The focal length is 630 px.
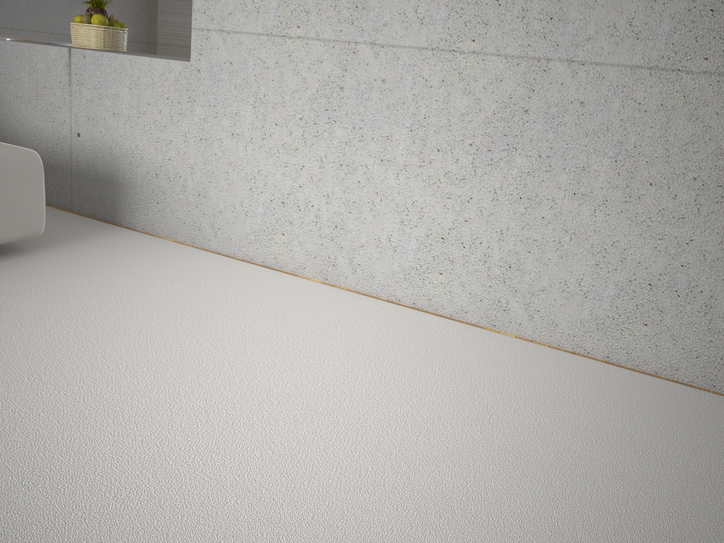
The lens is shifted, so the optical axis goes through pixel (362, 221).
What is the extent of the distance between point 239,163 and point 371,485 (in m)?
2.03

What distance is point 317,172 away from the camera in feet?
10.1

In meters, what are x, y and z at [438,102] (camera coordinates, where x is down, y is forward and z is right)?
(-0.52, 2.75, 0.33)

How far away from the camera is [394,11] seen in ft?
9.08

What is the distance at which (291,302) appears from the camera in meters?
2.87

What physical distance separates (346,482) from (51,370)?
1089mm

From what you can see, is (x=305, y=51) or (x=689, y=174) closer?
(x=689, y=174)

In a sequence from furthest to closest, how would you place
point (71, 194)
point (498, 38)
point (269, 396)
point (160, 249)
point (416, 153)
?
1. point (71, 194)
2. point (160, 249)
3. point (416, 153)
4. point (498, 38)
5. point (269, 396)

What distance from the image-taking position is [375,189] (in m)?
2.96

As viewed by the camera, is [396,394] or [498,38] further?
[498,38]

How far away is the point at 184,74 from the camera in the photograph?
3371mm

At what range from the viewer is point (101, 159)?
12.4ft

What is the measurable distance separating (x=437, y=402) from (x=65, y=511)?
117cm

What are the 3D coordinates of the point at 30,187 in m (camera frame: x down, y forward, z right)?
(-0.16, 3.03, -1.61)

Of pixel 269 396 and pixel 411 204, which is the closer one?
pixel 269 396

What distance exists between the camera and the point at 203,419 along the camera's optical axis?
1897 mm

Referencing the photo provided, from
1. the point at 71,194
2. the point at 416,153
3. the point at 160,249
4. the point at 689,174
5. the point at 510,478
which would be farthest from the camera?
the point at 71,194

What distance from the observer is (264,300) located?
113 inches

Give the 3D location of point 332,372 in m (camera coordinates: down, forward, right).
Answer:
(0.55, 2.27, -0.11)

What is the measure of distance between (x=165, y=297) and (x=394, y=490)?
1526 millimetres

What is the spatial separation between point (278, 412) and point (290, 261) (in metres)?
1.35

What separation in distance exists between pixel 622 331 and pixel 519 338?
0.42 metres

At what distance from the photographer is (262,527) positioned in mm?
1489
